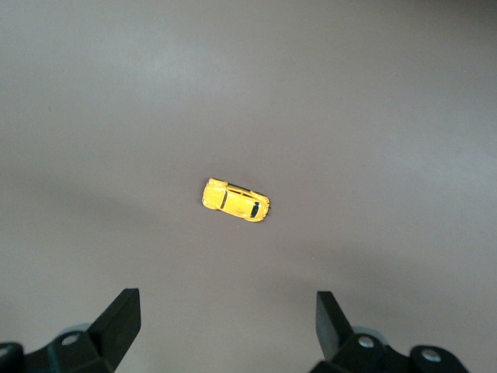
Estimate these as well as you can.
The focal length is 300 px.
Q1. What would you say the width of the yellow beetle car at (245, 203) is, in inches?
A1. 1.7

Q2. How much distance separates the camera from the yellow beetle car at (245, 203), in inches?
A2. 18.3

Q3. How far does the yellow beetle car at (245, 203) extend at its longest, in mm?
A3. 106

